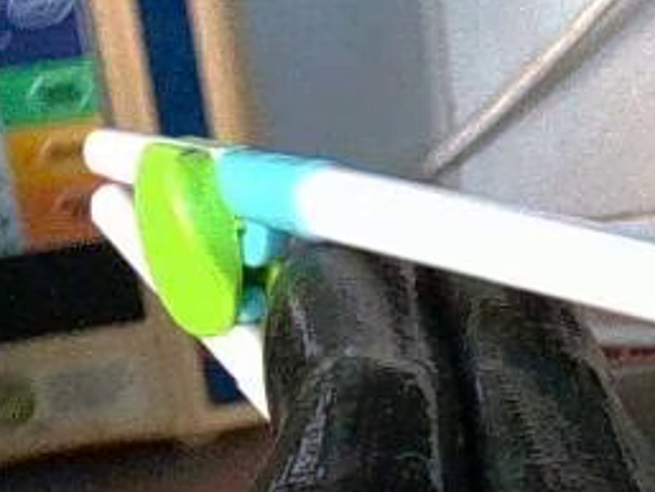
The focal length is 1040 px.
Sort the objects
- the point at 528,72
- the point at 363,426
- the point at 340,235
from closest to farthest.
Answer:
1. the point at 363,426
2. the point at 340,235
3. the point at 528,72

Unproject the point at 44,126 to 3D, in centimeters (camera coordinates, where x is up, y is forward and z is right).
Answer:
(3.8, 33.3, -9.0)

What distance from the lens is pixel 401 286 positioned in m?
0.084

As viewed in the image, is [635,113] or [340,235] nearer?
[340,235]

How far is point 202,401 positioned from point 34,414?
0.184ft

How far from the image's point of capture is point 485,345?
0.249 feet

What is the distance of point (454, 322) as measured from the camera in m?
0.081

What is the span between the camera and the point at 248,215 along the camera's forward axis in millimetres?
104

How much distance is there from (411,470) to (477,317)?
1.8 centimetres

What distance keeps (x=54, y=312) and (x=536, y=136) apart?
26.3cm

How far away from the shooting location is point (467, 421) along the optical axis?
0.237 feet

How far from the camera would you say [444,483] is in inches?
2.58

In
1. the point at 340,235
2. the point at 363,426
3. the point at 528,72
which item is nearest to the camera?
the point at 363,426

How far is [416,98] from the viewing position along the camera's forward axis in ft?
1.647

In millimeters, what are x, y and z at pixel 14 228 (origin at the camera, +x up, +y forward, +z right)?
(6, 338, -101)

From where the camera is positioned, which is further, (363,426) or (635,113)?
(635,113)

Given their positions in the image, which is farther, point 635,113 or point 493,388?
point 635,113

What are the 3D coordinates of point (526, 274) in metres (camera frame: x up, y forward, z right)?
(-0.002, 0.072, 0.014)

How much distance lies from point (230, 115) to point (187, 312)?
0.769 ft

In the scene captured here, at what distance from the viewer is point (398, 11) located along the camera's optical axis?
1.626ft

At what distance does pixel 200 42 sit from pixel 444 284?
0.265 meters

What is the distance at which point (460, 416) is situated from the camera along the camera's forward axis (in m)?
0.073

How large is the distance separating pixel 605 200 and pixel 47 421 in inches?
11.68
